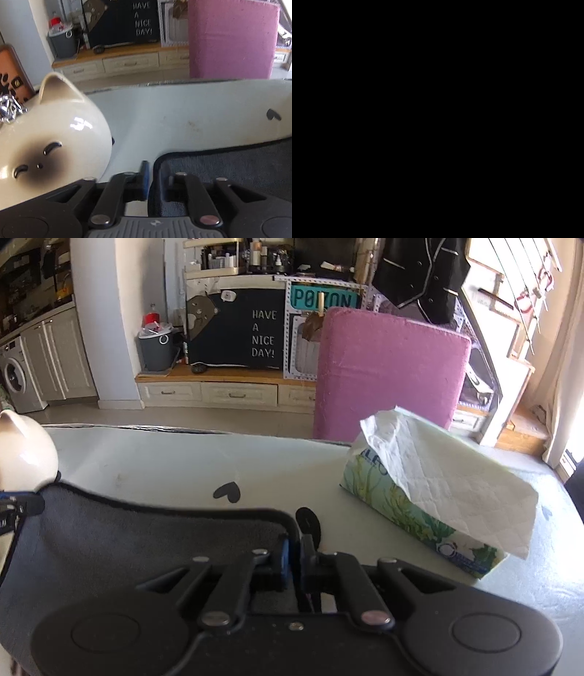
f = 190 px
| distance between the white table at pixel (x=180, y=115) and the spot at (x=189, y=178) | 0.169 meters |
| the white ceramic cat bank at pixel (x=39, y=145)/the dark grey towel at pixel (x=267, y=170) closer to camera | the white ceramic cat bank |
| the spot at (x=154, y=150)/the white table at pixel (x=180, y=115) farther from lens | the white table at pixel (x=180, y=115) |
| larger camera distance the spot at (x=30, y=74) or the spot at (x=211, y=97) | the spot at (x=30, y=74) |
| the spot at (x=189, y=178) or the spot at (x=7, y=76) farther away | the spot at (x=7, y=76) |
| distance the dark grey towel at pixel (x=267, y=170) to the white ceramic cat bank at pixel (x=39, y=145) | 0.236 meters |
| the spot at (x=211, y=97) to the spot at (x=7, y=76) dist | 0.276 meters |
